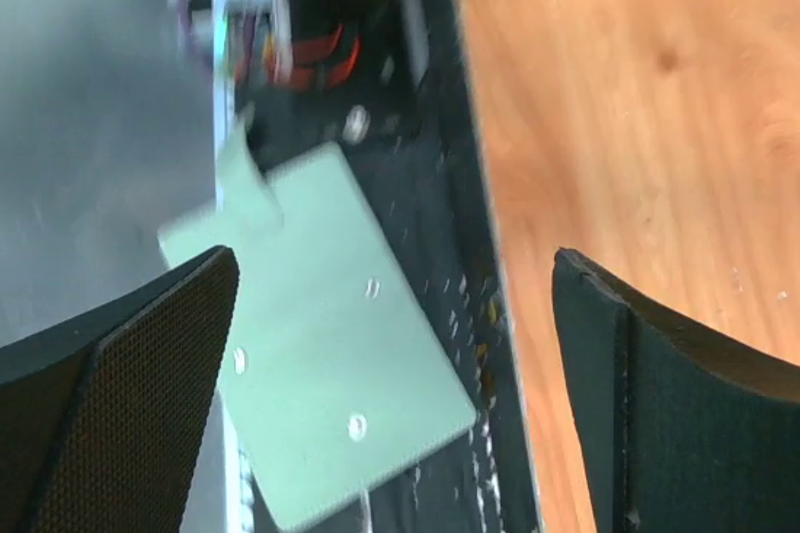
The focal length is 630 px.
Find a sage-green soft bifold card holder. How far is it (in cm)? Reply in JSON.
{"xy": [341, 389], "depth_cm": 29.9}
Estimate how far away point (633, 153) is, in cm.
34.3
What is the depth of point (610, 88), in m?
0.357
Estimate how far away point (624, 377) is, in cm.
9.8
